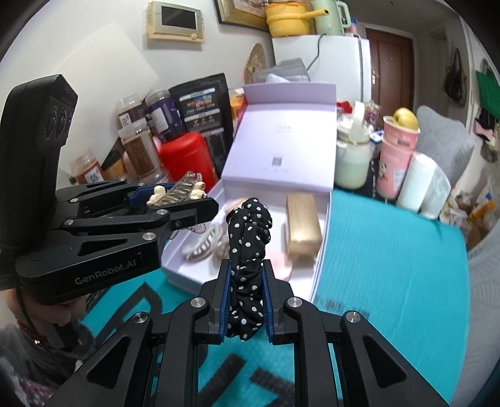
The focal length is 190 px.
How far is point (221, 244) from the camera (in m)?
0.285
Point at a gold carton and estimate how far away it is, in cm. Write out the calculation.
Pixel: (302, 219)
Opposite edges: (286, 227), (320, 226)
Size in the image = √((320 − 286)² + (227 − 226)²) = 34 px
Physical size ≈ 4.8 cm
Distance from the camera = focal length × physical size / size in the image = 190 × 4.8 / 34 = 26.8 cm
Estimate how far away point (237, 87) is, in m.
0.725
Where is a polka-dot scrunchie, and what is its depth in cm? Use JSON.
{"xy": [248, 241], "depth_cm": 11.5}
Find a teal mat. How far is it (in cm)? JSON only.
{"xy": [391, 266], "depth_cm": 23.7}
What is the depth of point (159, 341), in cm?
6.1
